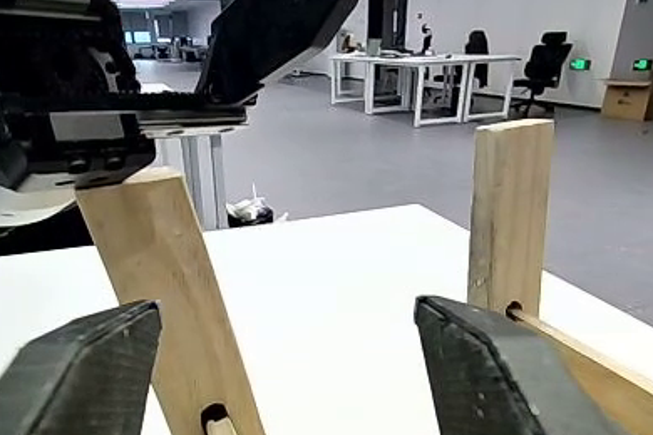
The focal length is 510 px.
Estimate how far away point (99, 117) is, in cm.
14.6
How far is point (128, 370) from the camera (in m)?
0.088
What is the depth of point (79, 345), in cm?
7.2
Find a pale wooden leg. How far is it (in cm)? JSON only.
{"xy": [143, 218], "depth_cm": 17.7}
